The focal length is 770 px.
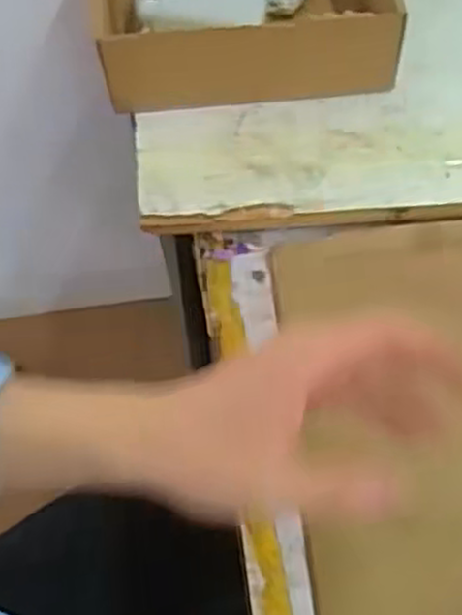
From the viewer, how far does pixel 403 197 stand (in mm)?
524

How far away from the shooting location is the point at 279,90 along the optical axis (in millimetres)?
555

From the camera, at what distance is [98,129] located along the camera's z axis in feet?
2.372

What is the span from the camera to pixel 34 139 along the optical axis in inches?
28.36

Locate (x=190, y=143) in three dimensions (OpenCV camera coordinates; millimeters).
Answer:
(-26, -115, 555)

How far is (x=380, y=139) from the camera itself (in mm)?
550

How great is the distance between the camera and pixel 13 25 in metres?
0.622

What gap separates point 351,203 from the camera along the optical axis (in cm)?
52.0

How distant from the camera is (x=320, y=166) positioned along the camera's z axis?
53.9cm

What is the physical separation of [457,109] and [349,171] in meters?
0.102

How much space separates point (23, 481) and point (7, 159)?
446 millimetres

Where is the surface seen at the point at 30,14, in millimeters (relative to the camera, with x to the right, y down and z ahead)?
(-148, -221, 614)

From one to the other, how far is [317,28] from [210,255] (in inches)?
6.55

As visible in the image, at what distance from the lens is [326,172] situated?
53.6cm

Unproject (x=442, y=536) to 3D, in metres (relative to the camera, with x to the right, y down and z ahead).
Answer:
(0.117, 0.127, 0.415)

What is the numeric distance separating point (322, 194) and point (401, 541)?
0.234m
